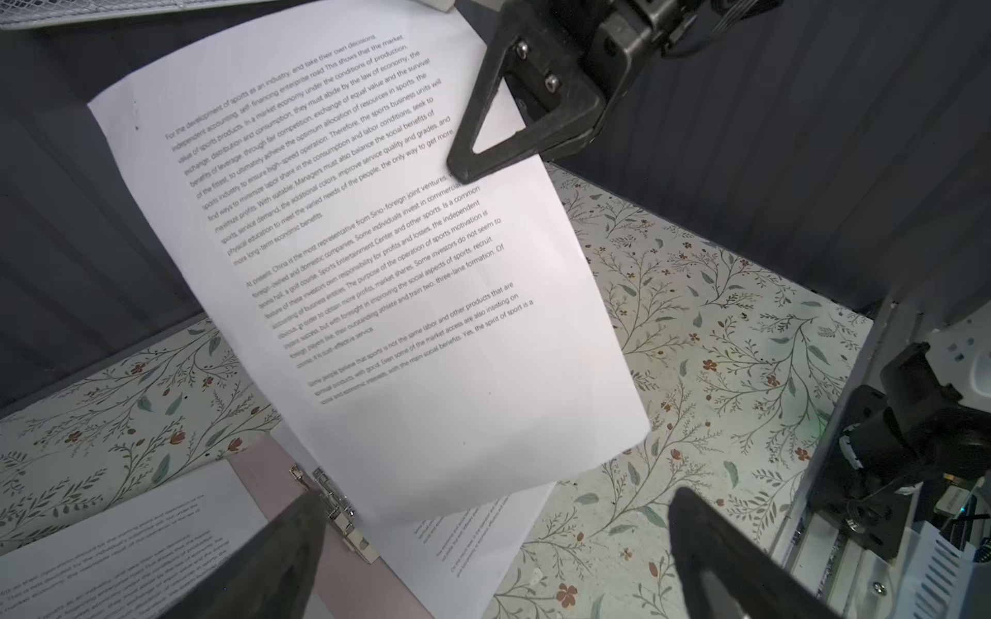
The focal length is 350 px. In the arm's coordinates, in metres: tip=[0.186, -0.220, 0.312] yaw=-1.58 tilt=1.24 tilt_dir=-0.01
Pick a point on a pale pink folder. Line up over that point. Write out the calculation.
Pale pink folder: pixel (369, 584)
Where the gripper would land: below the picture
Gap right in the picture ≈ -0.123 m
Gap up in the picture ≈ 0.028 m
Picture right, in the arm's axes = (cos(yaw), sin(yaw)) = (cos(-1.58), sin(-1.58)) = (-0.009, -1.000)
Picture up, in the arm's axes = (-sin(yaw), cos(yaw)) = (1.000, -0.009)
Move = gap right × picture right + gap up × picture up = -0.123 × (-0.009, -1.000) + 0.028 × (1.000, -0.009) = (0.029, 0.123) m
New position = tip + move = (0.186, -0.220) + (0.029, 0.123) = (0.215, -0.097) m
Distance to move = √(0.029² + 0.123²) = 0.126 m
Lined up already (within 0.02 m)? 0.126 ≥ 0.02, so no
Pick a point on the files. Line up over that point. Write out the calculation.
Files: pixel (376, 269)
Where the gripper would land: below the picture
Gap right in the picture ≈ -0.062 m
Gap up in the picture ≈ 0.116 m
Picture right, in the arm's axes = (cos(yaw), sin(yaw)) = (cos(-1.58), sin(-1.58)) = (-0.009, -1.000)
Picture up, in the arm's axes = (-sin(yaw), cos(yaw)) = (1.000, -0.009)
Move = gap right × picture right + gap up × picture up = -0.062 × (-0.009, -1.000) + 0.116 × (1.000, -0.009) = (0.117, 0.061) m
New position = tip + move = (0.186, -0.220) + (0.117, 0.061) = (0.303, -0.159) m
Distance to move = √(0.117² + 0.061²) = 0.132 m
Lined up already (within 0.02 m)? 0.132 ≥ 0.02, so no
